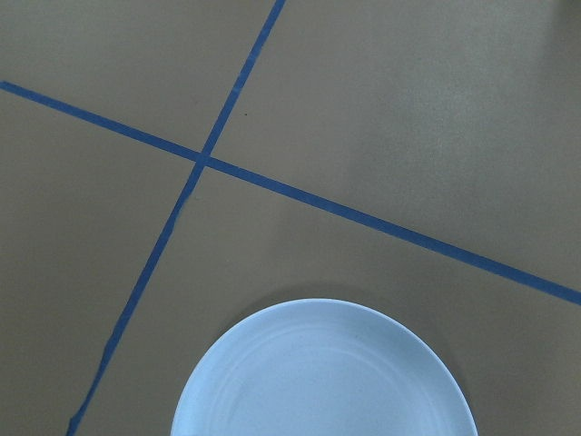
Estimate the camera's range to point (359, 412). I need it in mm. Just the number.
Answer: 334
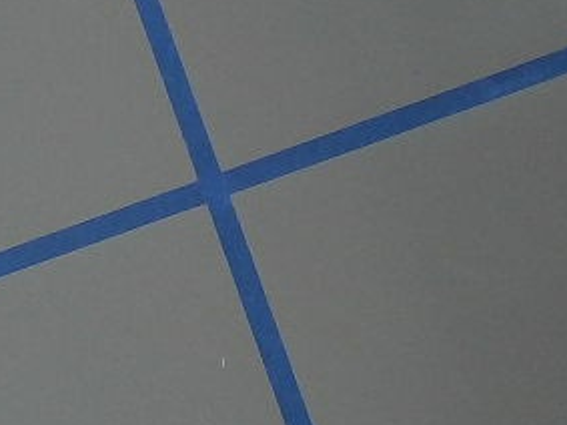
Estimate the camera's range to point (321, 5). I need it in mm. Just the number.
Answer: 387
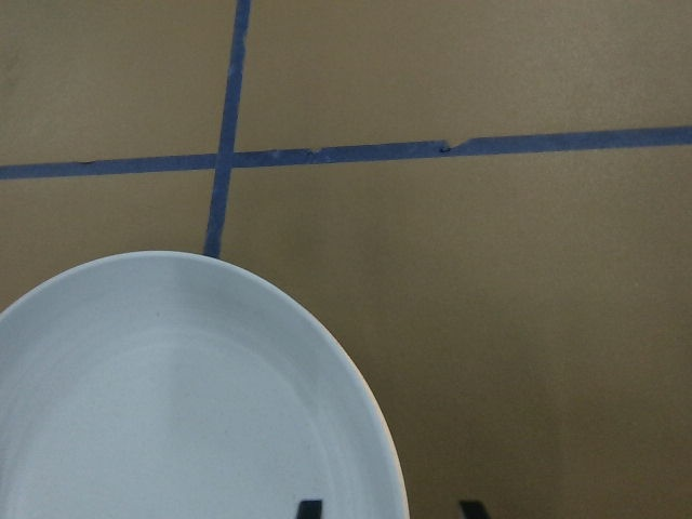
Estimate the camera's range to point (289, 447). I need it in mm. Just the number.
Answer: 227
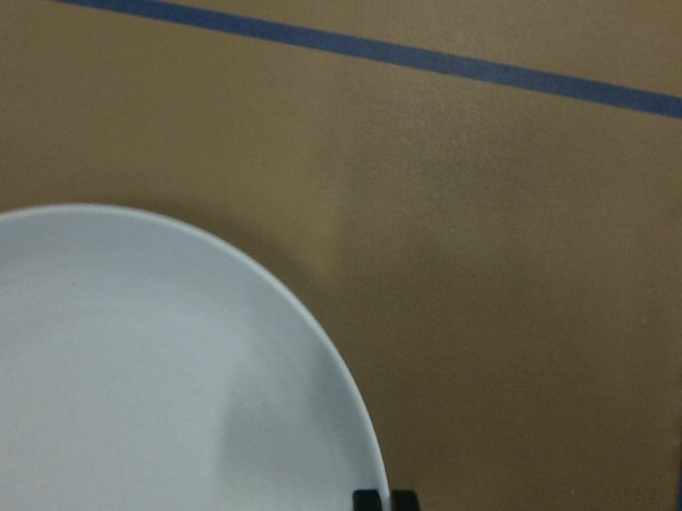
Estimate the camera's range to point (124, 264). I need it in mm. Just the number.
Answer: 182
